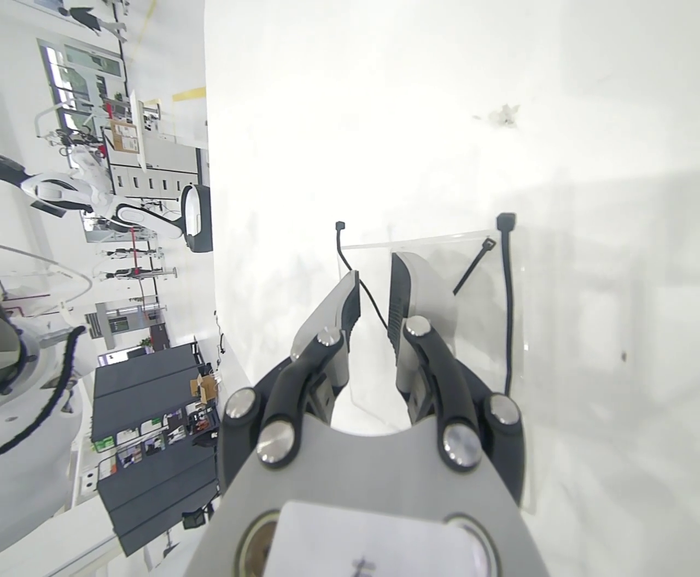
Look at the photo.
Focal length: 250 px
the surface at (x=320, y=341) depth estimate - 0.082 meters
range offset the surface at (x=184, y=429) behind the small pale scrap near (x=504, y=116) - 3.530 meters
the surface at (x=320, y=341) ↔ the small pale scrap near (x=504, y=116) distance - 0.122 meters
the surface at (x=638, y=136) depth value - 0.081 meters
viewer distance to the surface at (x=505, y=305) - 0.115 meters
